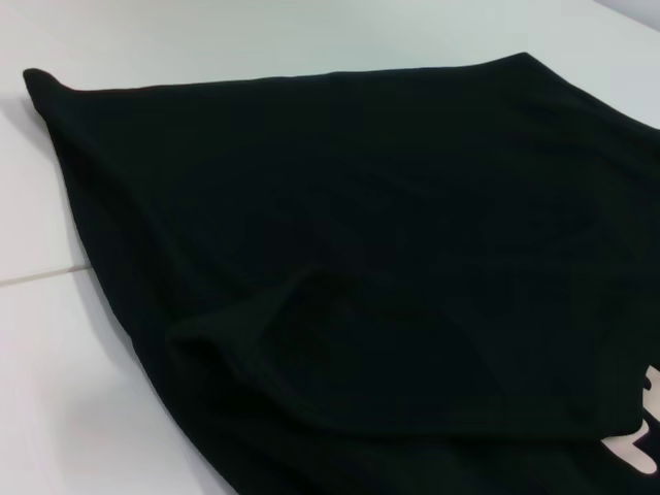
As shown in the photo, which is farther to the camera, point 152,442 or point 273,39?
point 273,39

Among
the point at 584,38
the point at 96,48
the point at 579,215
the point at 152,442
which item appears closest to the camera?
the point at 152,442

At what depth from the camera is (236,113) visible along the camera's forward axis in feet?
1.508

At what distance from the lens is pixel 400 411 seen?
10.82 inches

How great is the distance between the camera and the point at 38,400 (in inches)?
9.99

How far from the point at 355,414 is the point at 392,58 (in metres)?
0.438

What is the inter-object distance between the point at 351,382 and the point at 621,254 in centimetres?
22.8

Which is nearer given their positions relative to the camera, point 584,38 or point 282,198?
point 282,198

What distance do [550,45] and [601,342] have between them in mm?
509

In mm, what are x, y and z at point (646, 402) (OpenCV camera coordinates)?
(158, 74, 311)

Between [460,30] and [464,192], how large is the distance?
36.4 centimetres

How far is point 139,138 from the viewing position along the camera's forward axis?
41.1 cm

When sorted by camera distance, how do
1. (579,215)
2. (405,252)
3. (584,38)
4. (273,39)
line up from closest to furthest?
(405,252), (579,215), (273,39), (584,38)

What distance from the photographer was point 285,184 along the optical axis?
401mm

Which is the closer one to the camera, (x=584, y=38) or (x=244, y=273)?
(x=244, y=273)

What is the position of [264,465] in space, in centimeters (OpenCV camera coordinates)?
(-2.3, 8.3, 24.6)

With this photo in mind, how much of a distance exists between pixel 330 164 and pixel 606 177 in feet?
0.731

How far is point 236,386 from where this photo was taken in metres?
0.263

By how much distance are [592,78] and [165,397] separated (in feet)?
1.964

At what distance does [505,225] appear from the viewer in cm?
41.4

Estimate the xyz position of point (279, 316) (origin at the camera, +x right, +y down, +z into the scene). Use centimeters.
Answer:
(-2.1, 3.1, 30.3)

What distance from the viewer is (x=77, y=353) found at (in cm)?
27.5

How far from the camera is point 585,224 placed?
1.419ft
